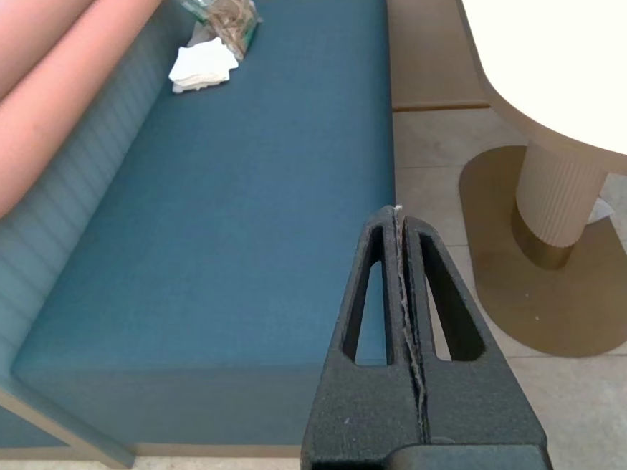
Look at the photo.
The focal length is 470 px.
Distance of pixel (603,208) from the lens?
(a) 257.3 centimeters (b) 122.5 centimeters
b

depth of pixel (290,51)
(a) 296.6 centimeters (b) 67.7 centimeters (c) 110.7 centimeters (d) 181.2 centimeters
c

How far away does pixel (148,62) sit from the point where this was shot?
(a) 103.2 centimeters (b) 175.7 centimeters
a

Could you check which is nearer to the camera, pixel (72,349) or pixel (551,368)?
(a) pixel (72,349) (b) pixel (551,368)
a

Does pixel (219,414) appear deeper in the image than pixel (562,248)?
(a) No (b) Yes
a

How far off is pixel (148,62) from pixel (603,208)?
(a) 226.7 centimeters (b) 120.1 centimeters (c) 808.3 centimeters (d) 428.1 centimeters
b

